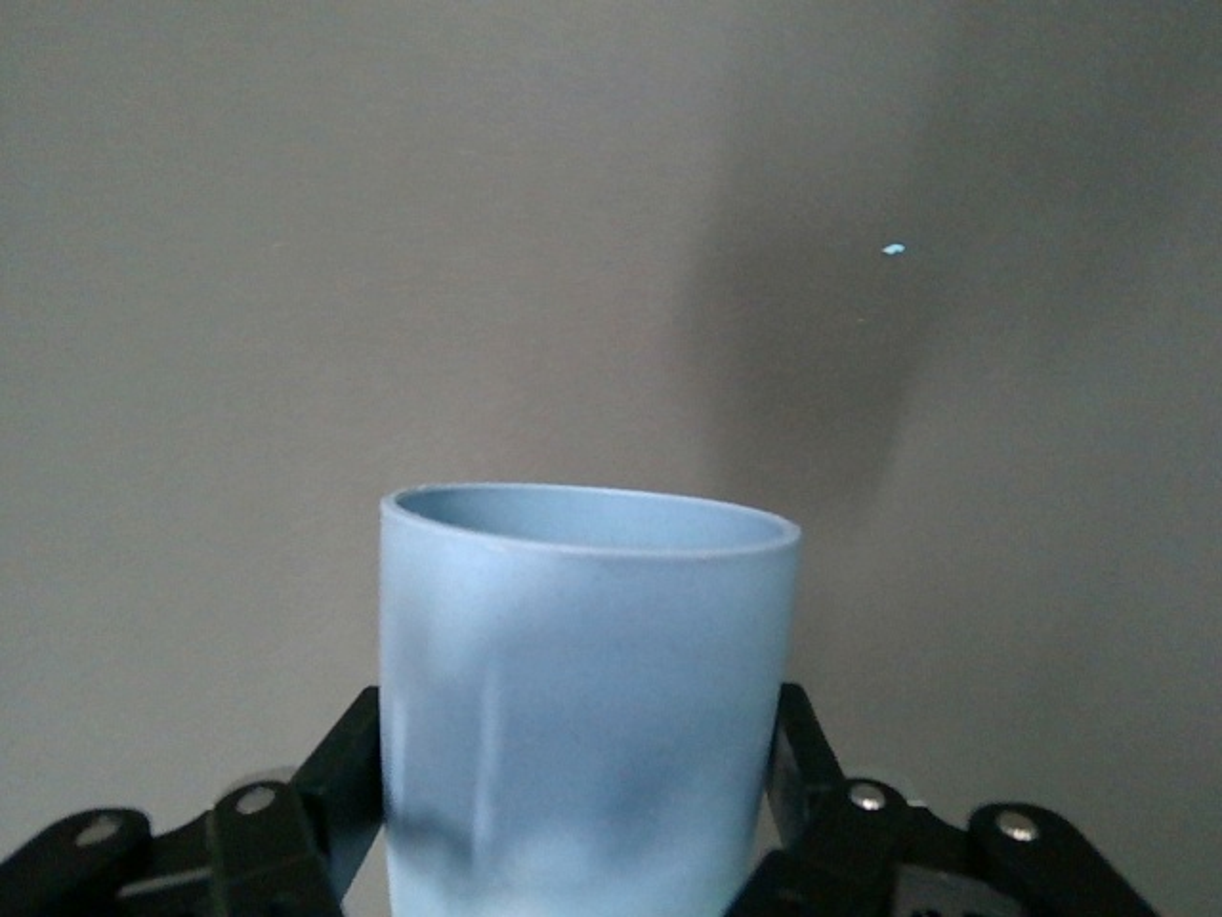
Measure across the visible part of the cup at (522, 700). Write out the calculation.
True size ≈ 6.7 cm
Edge pixels: (382, 700), (776, 700)
Size in the image = 776 − 382 = 394 px
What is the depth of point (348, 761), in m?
0.127
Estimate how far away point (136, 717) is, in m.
0.341
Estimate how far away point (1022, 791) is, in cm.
32.0
